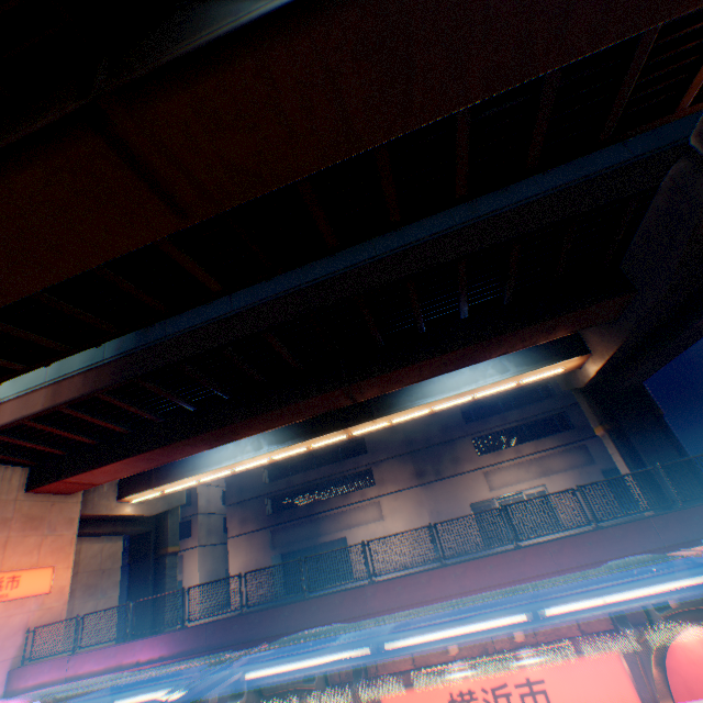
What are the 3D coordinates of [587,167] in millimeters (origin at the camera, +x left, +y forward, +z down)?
(-7483, 11164, -5844)

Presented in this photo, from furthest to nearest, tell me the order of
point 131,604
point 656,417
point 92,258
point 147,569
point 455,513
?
point 455,513, point 147,569, point 656,417, point 131,604, point 92,258

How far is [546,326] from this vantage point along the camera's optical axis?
44.3 feet

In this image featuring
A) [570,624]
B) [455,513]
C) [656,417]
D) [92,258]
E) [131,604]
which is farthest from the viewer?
[455,513]

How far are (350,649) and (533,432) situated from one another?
3118cm

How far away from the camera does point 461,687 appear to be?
32.4 ft

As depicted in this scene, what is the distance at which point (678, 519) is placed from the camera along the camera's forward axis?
1029 cm

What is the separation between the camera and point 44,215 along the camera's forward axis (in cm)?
559

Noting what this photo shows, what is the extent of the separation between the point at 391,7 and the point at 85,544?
93.1ft

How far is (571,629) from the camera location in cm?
991

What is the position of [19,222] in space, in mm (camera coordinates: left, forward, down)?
(5280, 5586, -2051)

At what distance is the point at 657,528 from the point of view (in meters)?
10.3

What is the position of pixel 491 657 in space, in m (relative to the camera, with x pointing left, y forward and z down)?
(-4.02, 10.09, 8.78)

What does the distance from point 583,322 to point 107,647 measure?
22211mm

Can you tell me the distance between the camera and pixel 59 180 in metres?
5.19

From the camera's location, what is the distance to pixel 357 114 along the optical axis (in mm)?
5324

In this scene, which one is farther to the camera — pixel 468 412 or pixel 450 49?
pixel 468 412

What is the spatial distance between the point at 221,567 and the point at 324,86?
142 feet

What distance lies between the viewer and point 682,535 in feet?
33.2

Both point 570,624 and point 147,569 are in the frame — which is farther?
point 147,569

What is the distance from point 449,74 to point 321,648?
9.04 m

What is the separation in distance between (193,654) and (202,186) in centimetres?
1522

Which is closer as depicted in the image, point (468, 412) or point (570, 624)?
point (570, 624)
